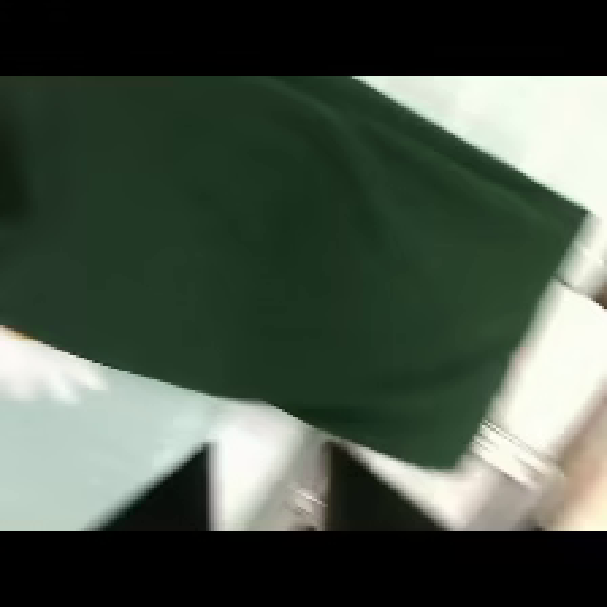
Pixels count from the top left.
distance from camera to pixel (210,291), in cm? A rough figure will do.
Roughly 38 centimetres.
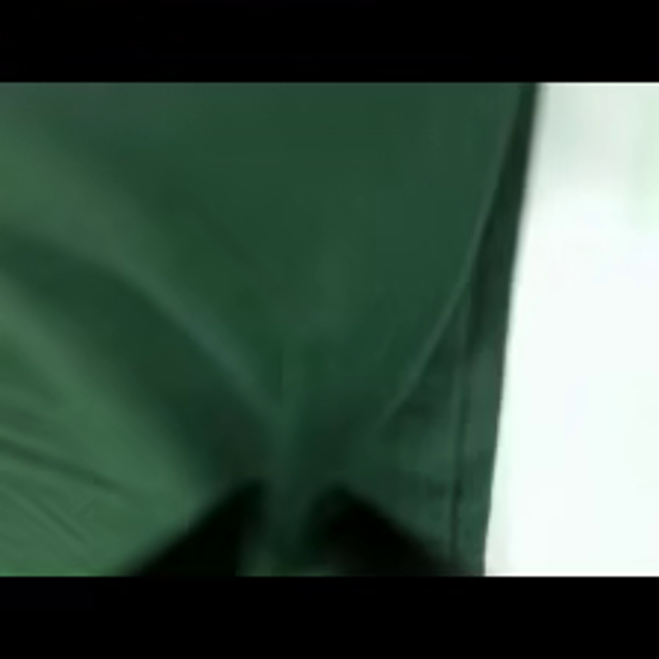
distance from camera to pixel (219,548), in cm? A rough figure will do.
Roughly 14 centimetres.
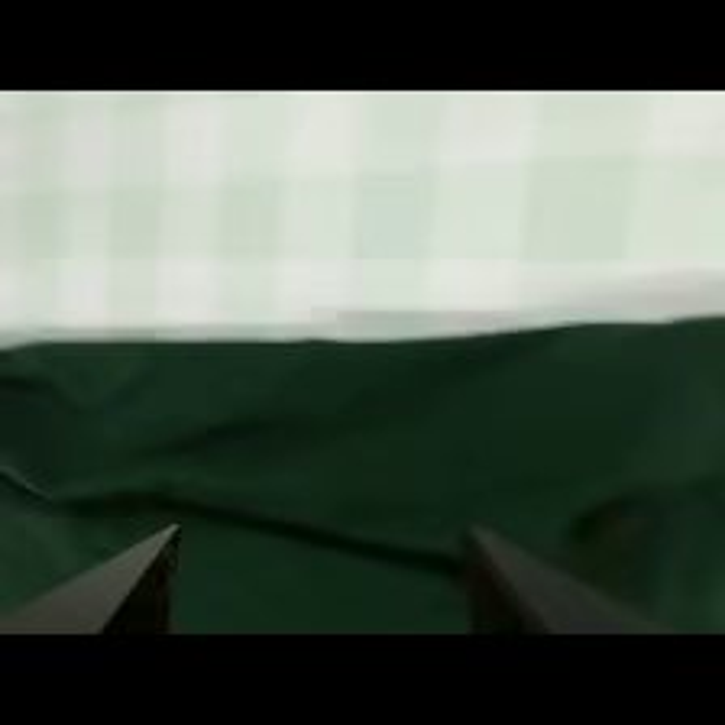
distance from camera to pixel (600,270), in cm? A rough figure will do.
Roughly 29 centimetres.
